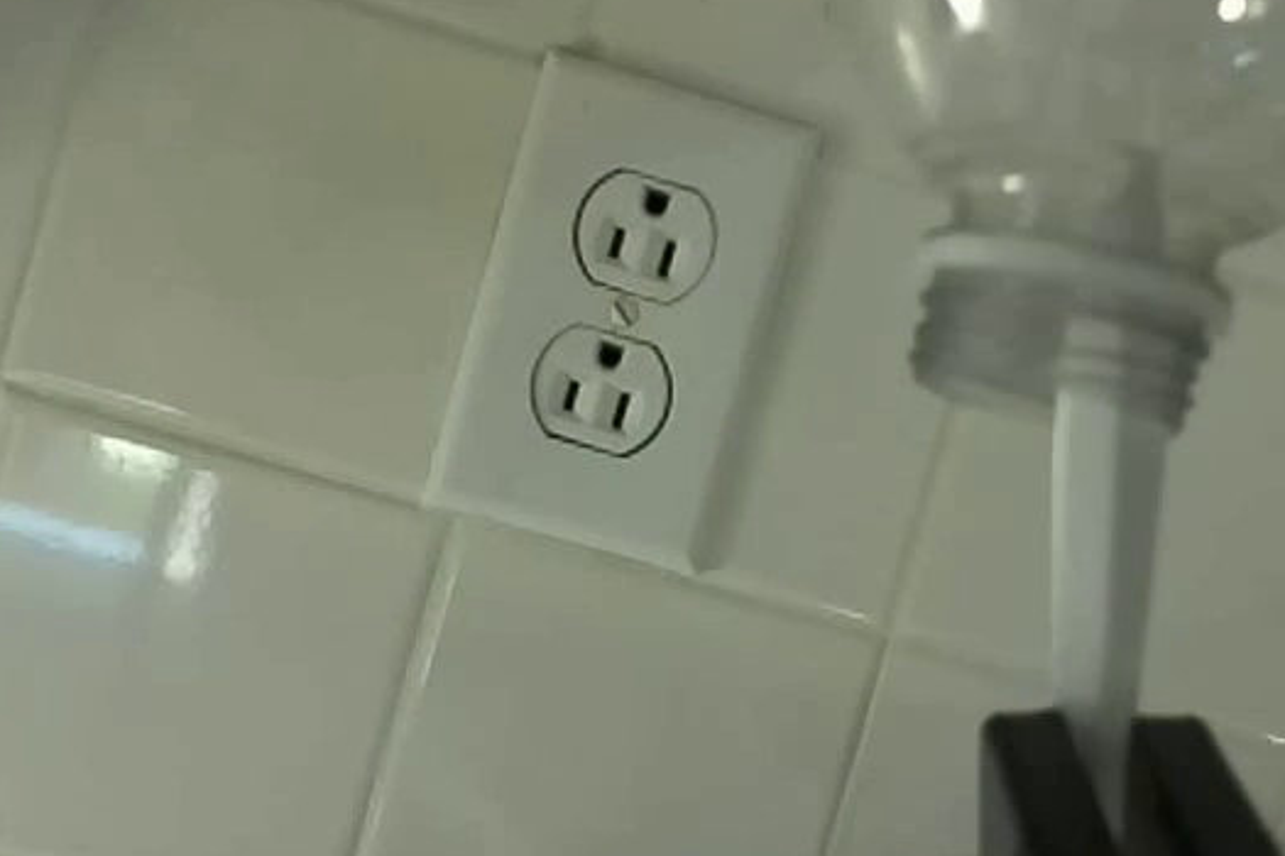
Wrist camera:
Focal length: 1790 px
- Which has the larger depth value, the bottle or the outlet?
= outlet
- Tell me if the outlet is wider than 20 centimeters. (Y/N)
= N
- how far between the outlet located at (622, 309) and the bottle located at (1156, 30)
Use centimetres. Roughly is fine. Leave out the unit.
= 29
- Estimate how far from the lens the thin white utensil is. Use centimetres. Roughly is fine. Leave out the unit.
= 16
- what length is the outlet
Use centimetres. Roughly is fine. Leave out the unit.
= 11
